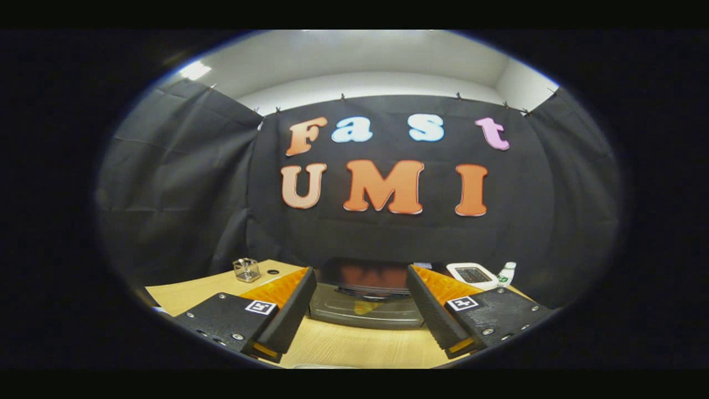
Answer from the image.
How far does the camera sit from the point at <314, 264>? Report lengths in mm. 931 millimeters
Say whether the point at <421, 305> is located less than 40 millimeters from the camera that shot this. no
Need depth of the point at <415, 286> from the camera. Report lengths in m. 0.106 meters
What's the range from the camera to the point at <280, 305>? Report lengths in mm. 82 millimeters
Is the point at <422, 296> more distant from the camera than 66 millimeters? yes
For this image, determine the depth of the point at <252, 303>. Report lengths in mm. 69 millimeters
